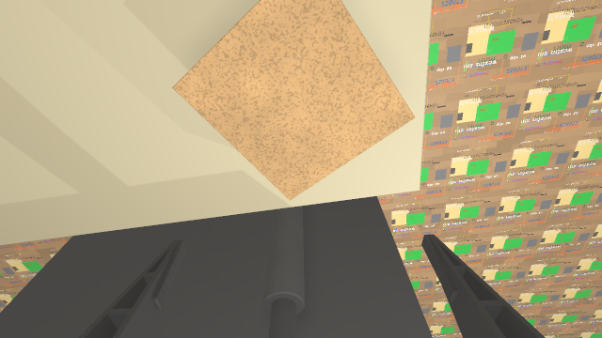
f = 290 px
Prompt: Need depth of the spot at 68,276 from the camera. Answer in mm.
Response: 870

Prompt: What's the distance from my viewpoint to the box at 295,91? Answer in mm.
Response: 310

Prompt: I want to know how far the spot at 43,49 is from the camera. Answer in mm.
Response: 364

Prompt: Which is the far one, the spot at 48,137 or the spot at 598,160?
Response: spot at 598,160

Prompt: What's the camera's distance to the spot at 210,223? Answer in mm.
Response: 979

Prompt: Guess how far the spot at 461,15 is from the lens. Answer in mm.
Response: 920

